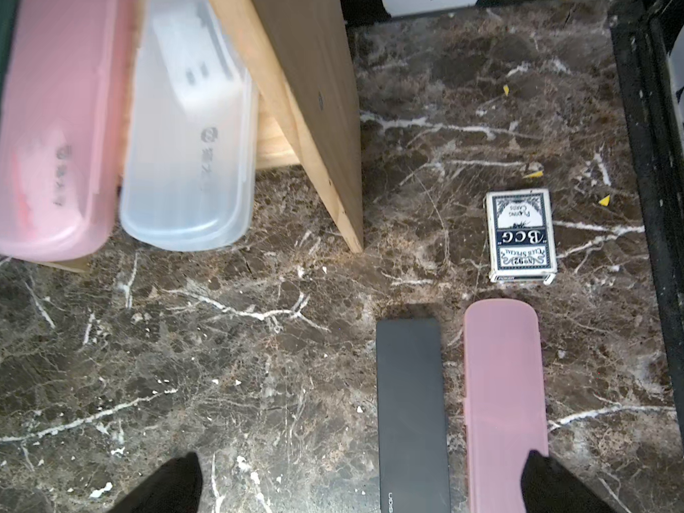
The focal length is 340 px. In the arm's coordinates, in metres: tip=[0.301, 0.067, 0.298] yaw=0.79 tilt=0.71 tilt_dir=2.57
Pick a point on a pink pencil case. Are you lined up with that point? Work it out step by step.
Pink pencil case: pixel (506, 418)
Spot straight below the gripper: (402, 392)
Gap right in the image ≈ 0.104 m
Gap up in the image ≈ -0.022 m
Image right, in the arm's axes = (cos(yaw), sin(yaw)) = (cos(0.79), sin(0.79)) = (0.704, 0.710)
Image up, in the arm's axes = (-sin(yaw), cos(yaw)) = (-0.710, 0.704)
Move = gap right × image right + gap up × image up = 0.104 × (0.704, 0.710) + (-0.022) × (-0.710, 0.704) = (0.089, 0.058) m
New position = tip + move = (0.301, 0.067) + (0.089, 0.058) = (0.390, 0.125) m
Length of the move = √(0.089² + 0.058²) = 0.106 m
Lined up (within 0.02 m)? 0.106 ≥ 0.02, so no
